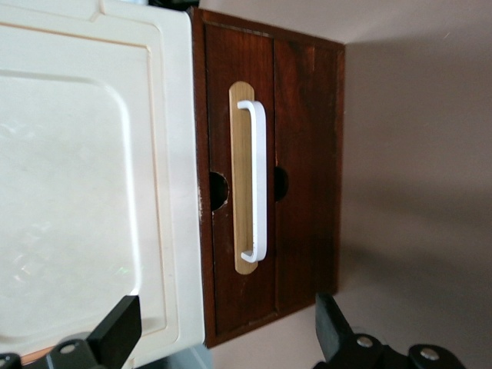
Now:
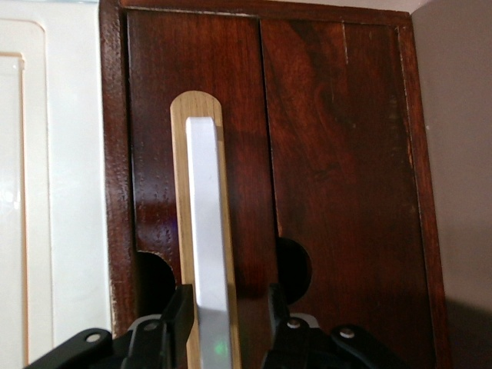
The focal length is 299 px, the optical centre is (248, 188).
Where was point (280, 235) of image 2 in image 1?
[276, 165]
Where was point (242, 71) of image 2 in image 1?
[264, 71]
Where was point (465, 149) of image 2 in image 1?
[360, 126]
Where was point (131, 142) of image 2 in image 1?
[208, 109]
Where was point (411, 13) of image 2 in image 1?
[345, 44]
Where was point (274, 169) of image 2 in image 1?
[276, 129]
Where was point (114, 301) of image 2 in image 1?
[200, 198]
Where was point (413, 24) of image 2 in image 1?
[345, 51]
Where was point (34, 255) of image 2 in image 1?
[158, 173]
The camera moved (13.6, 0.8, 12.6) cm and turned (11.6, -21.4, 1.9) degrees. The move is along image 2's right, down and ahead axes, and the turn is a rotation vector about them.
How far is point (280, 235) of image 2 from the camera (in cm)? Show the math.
Same point in image 1: (276, 165)
Lens distortion: small
Corrected for the turn = (276, 165) rotated by (-11.6, 21.4, -1.9) degrees = (400, 224)
Parallax in x = 400 − 280 = 120 px
Pixels from centre = 400 − 248 = 152 px
Depth = (focal length × move right − pixels from centre × move ahead) ÷ parallax = (299 × 13.6 − 152 × 12.6) ÷ 120 = (4066.4 − 1915.2) ÷ 120 = 2151.2 ÷ 120 = 17.9 cm
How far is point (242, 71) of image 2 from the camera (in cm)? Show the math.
Same point in image 1: (264, 71)
Lens distortion: small
Corrected for the turn = (264, 71) rotated by (-11.6, 21.4, -1.9) degrees = (377, 127)
Parallax in x = 377 − 242 = 135 px
Pixels from centre = 377 − 248 = 129 px
Depth = (focal length × move right − pixels from centre × move ahead) ÷ parallax = (299 × 13.6 − 129 × 12.6) ÷ 135 = (4066.4 − 1625.4) ÷ 135 = 2441 ÷ 135 = 18.1 cm
